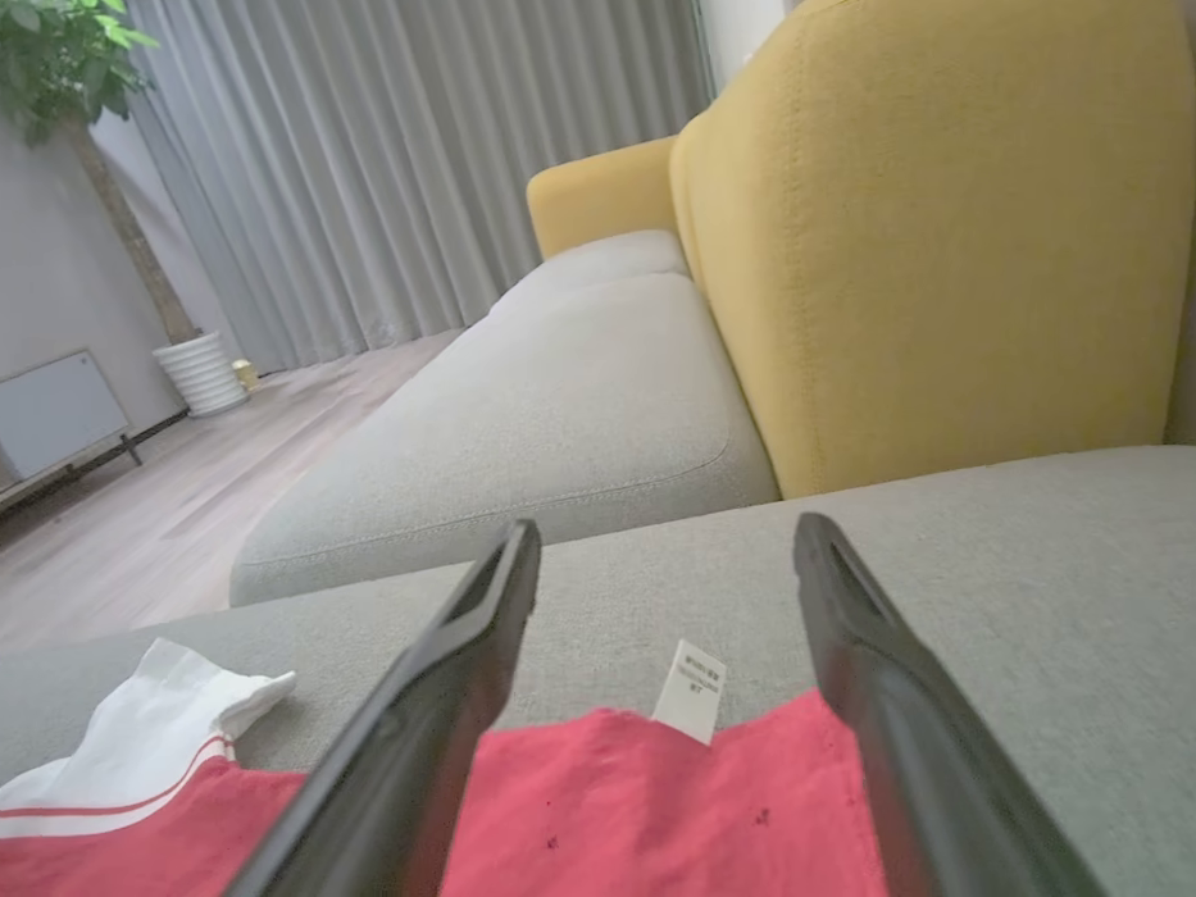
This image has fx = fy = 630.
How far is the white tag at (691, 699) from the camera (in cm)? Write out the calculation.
Physical size ≈ 3.1 cm
Edge pixels: (679, 731), (709, 655)
Size in the image = √((709 - 679)² + (731 - 655)²) = 82 px
Distance = focal length · physical size / size in the image = 630 · 3.1 / 82 = 23.8 cm
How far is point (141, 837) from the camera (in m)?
0.249
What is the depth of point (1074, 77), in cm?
38.1
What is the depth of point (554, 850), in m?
0.195
